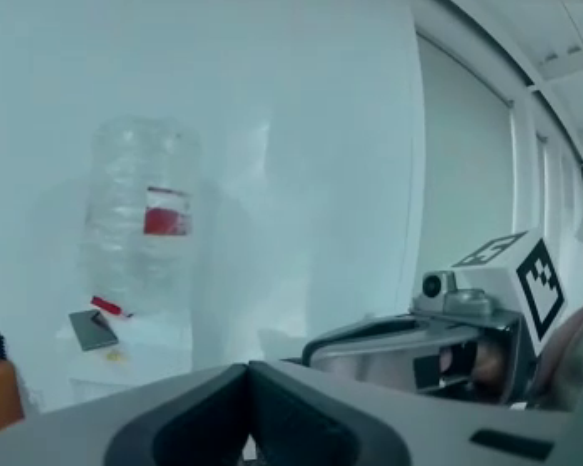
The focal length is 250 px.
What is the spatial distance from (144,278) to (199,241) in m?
0.30

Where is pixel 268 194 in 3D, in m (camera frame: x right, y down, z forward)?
(-0.079, -0.133, 0.857)

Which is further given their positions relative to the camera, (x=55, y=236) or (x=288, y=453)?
(x=55, y=236)

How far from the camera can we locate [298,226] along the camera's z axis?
0.90m

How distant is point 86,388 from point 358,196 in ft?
3.47

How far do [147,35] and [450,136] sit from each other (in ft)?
5.69

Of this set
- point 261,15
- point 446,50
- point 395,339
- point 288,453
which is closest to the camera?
point 288,453

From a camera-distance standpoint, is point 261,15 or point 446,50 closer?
point 261,15

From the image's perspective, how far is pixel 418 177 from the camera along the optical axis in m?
1.13

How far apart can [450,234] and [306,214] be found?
1.09m

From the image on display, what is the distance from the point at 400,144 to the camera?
1089mm

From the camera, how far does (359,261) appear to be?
1.01 metres

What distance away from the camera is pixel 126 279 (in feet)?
1.48

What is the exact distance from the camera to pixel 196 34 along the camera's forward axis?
744 mm

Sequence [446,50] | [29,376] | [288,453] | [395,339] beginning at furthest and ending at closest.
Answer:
[446,50]
[29,376]
[395,339]
[288,453]

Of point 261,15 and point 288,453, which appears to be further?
point 261,15

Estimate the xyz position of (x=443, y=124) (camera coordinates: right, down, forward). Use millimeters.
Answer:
(985, -682, 1469)

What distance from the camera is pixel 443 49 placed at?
1524mm

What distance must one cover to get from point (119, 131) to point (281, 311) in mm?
752

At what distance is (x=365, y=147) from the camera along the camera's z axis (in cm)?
101.2

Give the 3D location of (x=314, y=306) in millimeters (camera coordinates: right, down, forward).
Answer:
(92, 277, 939)

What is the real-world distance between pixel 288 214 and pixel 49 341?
3.140ft

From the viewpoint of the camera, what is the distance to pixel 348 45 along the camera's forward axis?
3.252 feet
